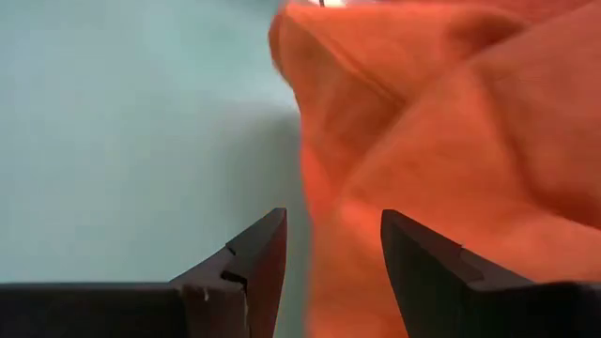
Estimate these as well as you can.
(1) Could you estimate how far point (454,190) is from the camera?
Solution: 0.148 m.
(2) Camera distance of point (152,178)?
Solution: 0.182 m.
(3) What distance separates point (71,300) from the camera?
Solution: 0.034 m.
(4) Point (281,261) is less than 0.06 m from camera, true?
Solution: No.
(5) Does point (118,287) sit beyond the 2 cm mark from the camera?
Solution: Yes.
